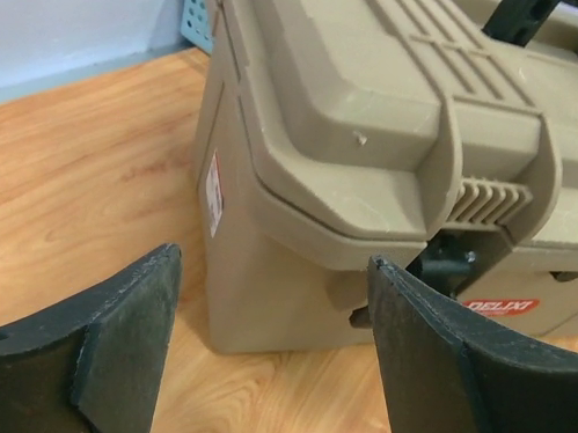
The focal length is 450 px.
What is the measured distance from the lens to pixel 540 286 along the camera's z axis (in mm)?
301

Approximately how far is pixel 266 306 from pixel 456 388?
193 millimetres

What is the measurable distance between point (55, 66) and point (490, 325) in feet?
1.60

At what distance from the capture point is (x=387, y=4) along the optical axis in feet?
0.76

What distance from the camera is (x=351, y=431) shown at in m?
0.31

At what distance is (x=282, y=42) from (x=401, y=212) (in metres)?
0.09

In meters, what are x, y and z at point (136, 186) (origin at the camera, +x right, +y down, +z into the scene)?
(-0.129, -0.025, 0.377)

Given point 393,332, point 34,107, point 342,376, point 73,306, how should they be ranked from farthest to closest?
point 34,107 → point 342,376 → point 393,332 → point 73,306

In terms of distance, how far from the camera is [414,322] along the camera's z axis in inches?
3.86

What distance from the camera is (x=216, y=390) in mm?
293

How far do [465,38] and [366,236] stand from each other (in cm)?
13.4

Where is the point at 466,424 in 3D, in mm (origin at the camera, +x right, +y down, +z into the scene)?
(28, 32, 72)

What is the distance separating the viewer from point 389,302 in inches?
4.65

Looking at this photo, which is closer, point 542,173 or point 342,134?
point 342,134

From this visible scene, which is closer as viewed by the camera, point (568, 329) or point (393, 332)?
point (393, 332)

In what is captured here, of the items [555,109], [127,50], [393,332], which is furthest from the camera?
[127,50]

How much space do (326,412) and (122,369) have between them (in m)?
0.24

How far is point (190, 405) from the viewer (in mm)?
281

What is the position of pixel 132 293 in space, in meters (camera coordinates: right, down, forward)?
(-0.035, 0.017, 0.100)

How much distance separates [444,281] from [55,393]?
0.18m

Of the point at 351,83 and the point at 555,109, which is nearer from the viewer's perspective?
the point at 351,83

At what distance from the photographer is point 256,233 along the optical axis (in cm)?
22.1

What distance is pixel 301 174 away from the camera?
177mm
